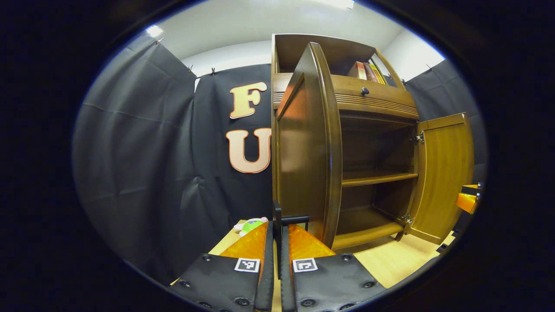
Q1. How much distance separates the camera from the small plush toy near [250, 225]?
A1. 23.5 inches.

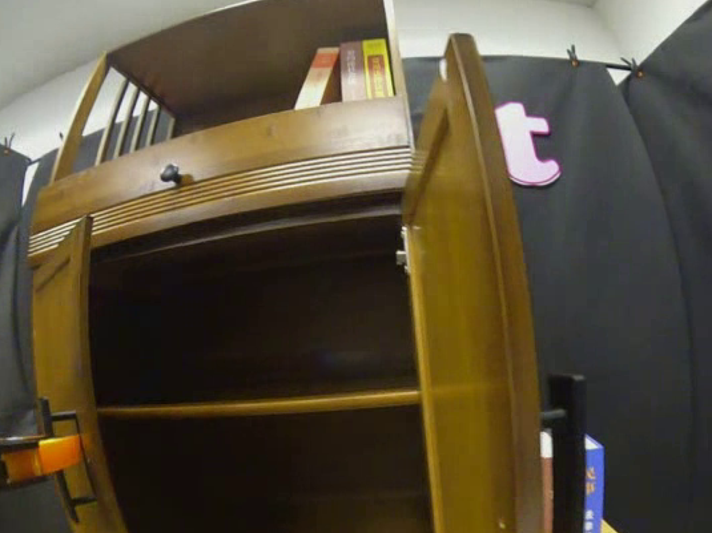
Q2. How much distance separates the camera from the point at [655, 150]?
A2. 36.5 inches.

